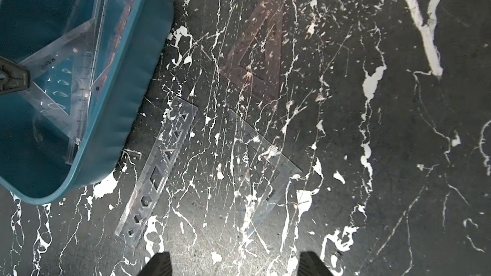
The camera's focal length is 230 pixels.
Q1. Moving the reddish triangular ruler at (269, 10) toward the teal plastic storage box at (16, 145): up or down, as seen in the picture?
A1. down

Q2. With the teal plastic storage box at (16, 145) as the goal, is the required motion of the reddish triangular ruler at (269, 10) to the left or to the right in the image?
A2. left

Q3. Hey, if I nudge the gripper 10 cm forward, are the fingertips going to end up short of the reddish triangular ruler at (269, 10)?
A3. Yes

